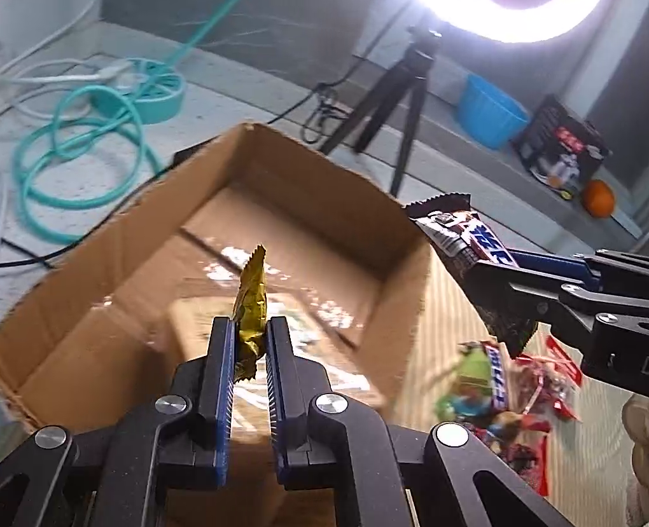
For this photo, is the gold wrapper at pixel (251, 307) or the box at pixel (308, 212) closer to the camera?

the gold wrapper

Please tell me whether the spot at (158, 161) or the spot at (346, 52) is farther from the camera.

the spot at (346, 52)

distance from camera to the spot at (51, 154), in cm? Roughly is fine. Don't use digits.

twenty-nine centimetres

